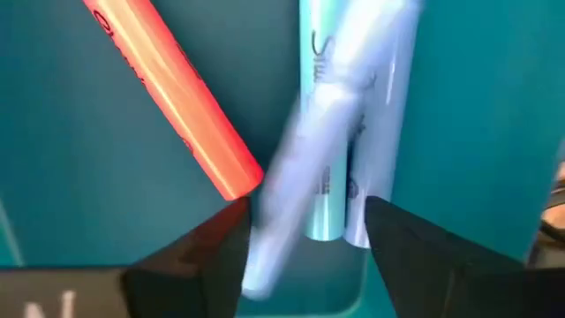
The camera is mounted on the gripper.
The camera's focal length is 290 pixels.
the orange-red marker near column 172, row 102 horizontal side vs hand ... left
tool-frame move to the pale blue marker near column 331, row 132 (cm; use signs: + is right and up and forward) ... (+0.6, +3.1, -0.2)
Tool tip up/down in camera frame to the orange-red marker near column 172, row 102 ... up
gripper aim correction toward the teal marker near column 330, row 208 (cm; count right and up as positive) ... (+0.7, +0.0)
